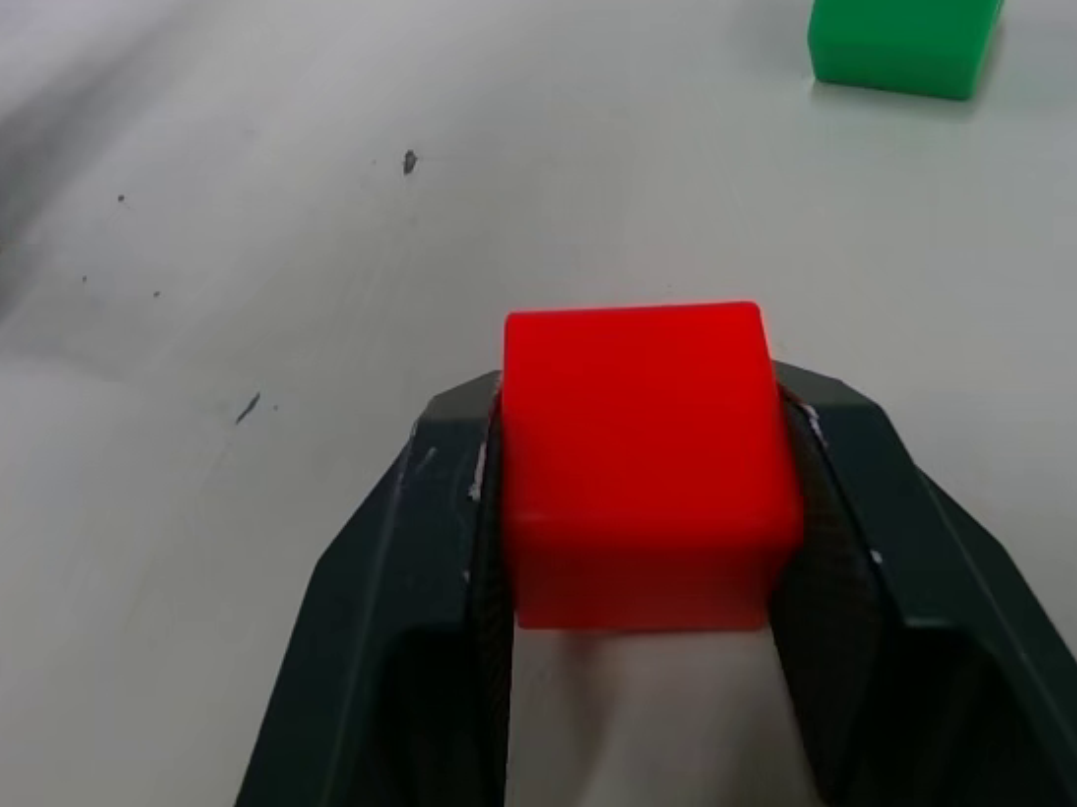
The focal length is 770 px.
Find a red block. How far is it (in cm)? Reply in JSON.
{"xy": [650, 475], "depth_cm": 7.5}
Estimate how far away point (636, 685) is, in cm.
9.0
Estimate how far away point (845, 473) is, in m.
0.066
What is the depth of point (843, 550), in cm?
6.3
